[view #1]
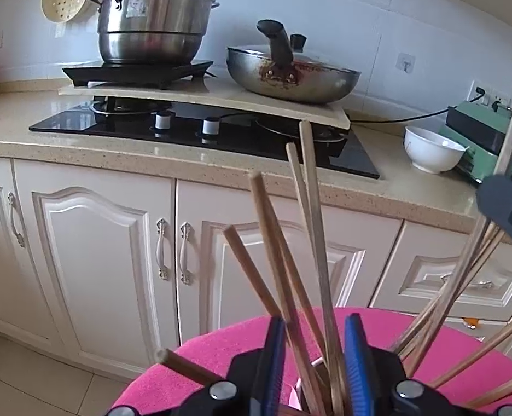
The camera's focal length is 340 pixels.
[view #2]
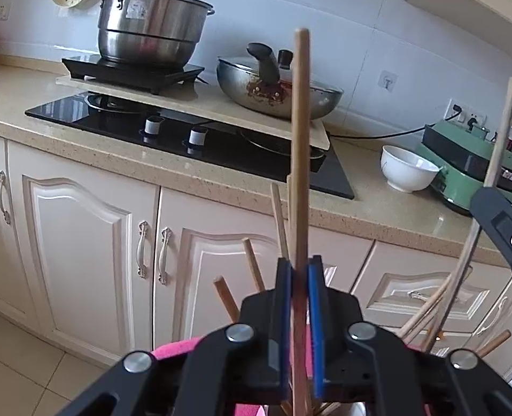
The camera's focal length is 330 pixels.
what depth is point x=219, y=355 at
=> 2.9 inches
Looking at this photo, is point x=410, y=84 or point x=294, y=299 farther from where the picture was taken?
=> Point x=410, y=84
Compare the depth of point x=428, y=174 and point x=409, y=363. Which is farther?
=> Point x=428, y=174
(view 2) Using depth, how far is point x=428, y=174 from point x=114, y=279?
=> 29.5 inches
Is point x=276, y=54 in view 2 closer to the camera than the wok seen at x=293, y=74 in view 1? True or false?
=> False
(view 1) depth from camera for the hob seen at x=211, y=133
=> 24.6 inches
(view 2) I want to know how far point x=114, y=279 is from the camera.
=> 27.0 inches
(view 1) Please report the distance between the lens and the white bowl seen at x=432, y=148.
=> 25.4 inches
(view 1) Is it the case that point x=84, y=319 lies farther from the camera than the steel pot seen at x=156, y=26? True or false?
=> True
